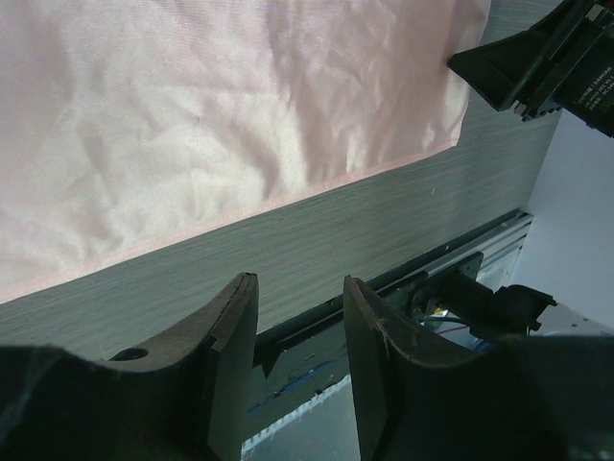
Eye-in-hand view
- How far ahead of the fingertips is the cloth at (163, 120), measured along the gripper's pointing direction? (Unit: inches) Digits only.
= 4.4
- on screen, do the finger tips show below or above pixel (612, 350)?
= above
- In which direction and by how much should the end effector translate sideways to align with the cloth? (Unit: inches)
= left 3.2
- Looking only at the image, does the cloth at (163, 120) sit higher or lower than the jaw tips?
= higher
